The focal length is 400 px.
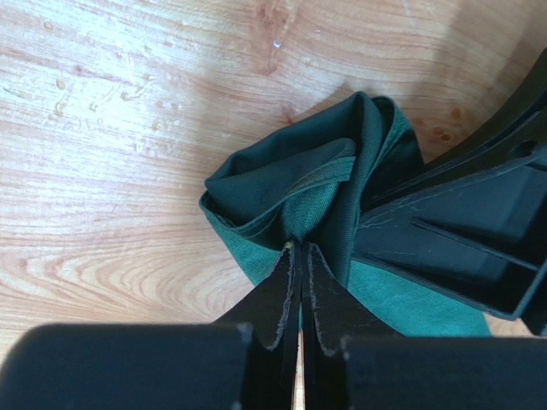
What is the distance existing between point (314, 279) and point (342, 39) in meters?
0.099

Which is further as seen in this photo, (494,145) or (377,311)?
(377,311)

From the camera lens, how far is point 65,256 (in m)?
0.171

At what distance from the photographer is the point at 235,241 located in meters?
0.156

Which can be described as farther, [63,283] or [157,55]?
[63,283]

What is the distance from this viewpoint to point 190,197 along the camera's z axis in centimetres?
17.0

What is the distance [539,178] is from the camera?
138 millimetres

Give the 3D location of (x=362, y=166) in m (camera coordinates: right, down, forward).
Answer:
(0.033, -0.014, 0.146)

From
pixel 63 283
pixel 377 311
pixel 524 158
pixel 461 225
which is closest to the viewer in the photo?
pixel 524 158

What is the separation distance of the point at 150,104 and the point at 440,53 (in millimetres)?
120

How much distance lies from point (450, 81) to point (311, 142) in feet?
0.226

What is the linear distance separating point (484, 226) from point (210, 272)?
118 mm

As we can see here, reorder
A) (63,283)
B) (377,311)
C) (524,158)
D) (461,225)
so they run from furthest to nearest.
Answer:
(377,311) > (63,283) > (461,225) > (524,158)

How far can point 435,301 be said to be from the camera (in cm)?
21.7

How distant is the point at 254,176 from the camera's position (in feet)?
0.508

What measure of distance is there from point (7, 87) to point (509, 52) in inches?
7.85

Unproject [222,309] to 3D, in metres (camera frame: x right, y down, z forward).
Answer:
(-0.024, 0.051, 0.196)

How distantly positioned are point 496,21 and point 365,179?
0.093 m

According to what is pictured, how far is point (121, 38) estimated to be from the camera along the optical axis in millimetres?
142

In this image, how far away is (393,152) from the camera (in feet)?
0.527

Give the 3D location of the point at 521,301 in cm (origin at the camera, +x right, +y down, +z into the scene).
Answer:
(9.3, 3.6, 14.3)

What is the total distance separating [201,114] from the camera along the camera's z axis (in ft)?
0.516

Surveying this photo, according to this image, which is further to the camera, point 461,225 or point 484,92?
point 484,92
